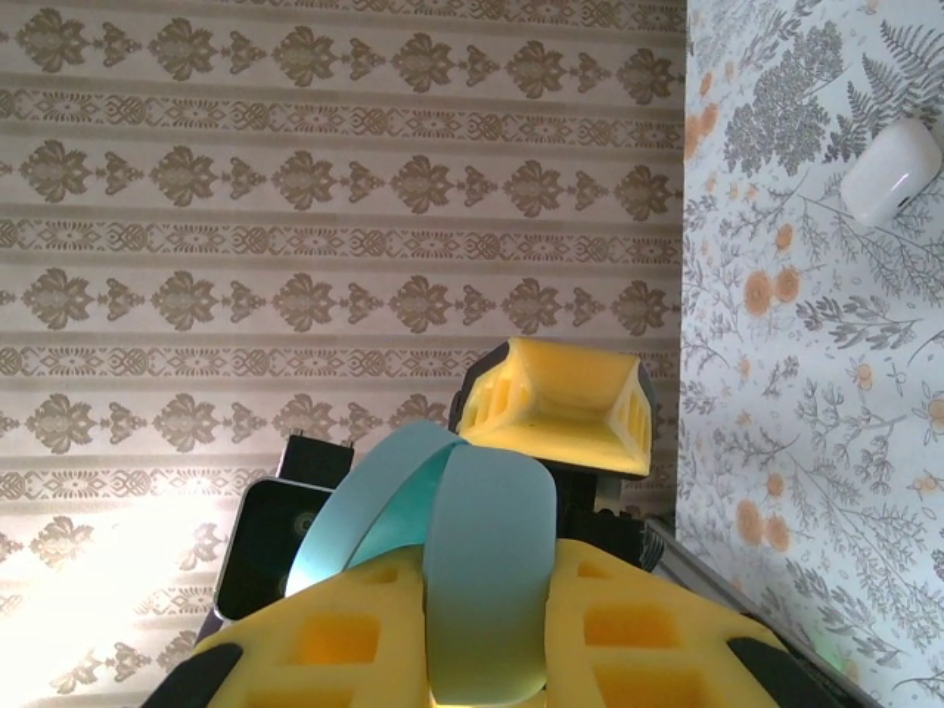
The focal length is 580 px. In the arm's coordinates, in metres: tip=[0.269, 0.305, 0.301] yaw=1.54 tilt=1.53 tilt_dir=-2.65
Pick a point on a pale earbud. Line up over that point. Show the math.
Pale earbud: at (893, 168)
Where the gripper would land: (483, 573)
Gap right in the picture ≈ -0.094 m (measured parallel to the ground, though from here the point appears right of the landing spot)
Gap up in the picture ≈ 0.250 m
Picture right, in the arm's axes = (cos(yaw), sin(yaw)) = (cos(1.54), sin(1.54)) = (0.031, 1.000)
Picture up, in the arm's axes = (-sin(yaw), cos(yaw)) = (-1.000, 0.031)
Move = gap right × picture right + gap up × picture up = -0.094 × (0.031, 1.000) + 0.250 × (-1.000, 0.031) = (-0.253, -0.086) m
Target = tip + move = (0.269, 0.305) + (-0.253, -0.086) = (0.016, 0.219) m
Length of the move = √((-0.253)² + (-0.086)²) = 0.267 m
Lined up to begin with (within 0.02 m)? 0.267 ≥ 0.02, so no
